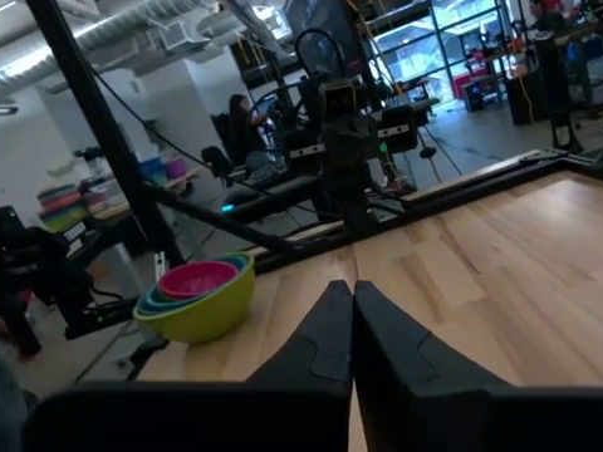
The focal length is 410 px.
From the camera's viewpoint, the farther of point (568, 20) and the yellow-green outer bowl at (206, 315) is point (568, 20).
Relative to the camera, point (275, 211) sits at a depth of 116 cm.
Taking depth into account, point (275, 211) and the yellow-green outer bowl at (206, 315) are 64 cm apart.
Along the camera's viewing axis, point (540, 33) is 356 cm out.
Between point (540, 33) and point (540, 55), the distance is 34 cm.
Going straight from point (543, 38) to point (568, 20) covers 39 cm.
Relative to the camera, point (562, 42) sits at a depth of 345 cm.
